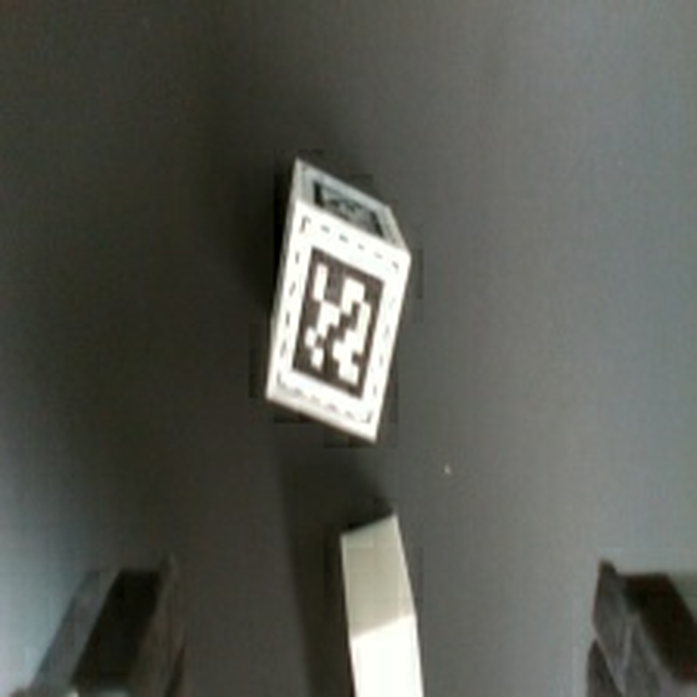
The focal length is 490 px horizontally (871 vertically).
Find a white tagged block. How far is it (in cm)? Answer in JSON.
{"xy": [343, 262], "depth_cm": 12.4}
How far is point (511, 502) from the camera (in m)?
0.180
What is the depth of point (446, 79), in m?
0.147
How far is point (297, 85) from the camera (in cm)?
14.3
